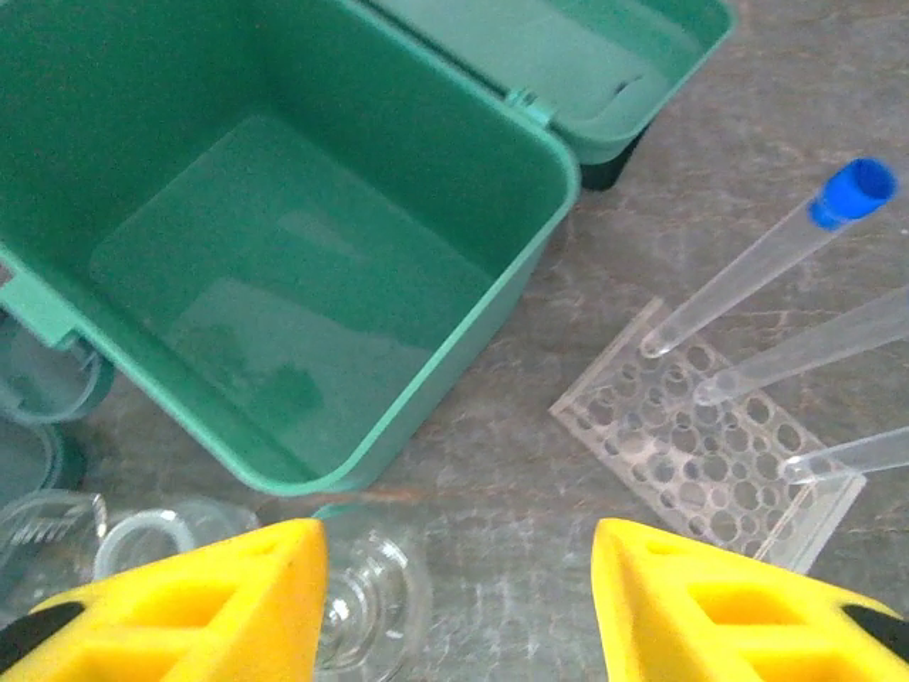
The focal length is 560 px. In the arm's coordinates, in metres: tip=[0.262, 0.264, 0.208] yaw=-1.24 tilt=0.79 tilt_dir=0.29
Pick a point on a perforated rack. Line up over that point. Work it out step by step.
Perforated rack: pixel (699, 462)
Where the gripper would land: (447, 533)
Gap right in the image ≈ 0.132 m
Gap up in the image ≈ 0.035 m
Image right, in the arm's axes = (cos(yaw), sin(yaw)) = (cos(-1.24), sin(-1.24)) = (0.325, -0.946)
Image up, in the arm's axes = (-sin(yaw), cos(yaw)) = (0.946, 0.325)
Move = gap right · image right + gap up · image up = 0.132 · (0.325, -0.946) + 0.035 · (0.946, 0.325) = (0.076, -0.113) m
Target = tip + move = (0.262, 0.264) + (0.076, -0.113) = (0.338, 0.151) m
Distance to move = √(0.076² + (-0.113)²) = 0.136 m
Already lined up (within 0.02 m)? 0.136 ≥ 0.02, so no
